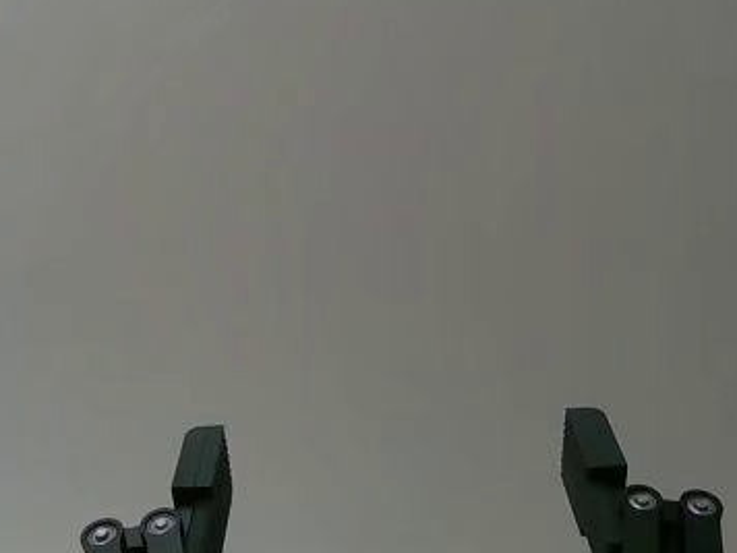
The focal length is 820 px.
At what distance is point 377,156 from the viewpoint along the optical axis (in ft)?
1.11

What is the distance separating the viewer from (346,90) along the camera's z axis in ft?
1.10

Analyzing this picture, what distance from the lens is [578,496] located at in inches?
6.06

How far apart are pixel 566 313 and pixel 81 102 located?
25.6 centimetres

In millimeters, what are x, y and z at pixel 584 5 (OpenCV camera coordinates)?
(77, -96, 281)

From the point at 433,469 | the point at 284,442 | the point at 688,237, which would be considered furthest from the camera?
the point at 284,442

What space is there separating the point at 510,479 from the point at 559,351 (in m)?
0.07

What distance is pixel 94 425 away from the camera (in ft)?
1.56

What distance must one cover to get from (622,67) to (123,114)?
0.24 meters

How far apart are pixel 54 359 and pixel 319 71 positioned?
0.810 ft

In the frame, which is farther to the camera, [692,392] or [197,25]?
[197,25]

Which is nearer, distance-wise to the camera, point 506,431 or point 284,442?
point 506,431

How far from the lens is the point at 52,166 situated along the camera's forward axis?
42.5 centimetres

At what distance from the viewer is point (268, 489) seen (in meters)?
0.43

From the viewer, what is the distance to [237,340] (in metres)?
0.41

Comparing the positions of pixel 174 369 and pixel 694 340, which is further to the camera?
pixel 174 369

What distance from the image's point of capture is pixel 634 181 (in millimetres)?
294

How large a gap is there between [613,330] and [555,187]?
6.0cm

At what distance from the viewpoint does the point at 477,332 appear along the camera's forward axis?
344 millimetres

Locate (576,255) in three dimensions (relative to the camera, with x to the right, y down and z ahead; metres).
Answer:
(0.080, -0.008, 0.313)

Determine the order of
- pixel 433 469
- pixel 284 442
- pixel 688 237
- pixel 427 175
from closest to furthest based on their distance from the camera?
pixel 688 237
pixel 427 175
pixel 433 469
pixel 284 442

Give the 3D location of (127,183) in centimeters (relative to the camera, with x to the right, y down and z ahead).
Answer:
(-12.0, -4.7, 40.5)

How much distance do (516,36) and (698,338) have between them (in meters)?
0.13
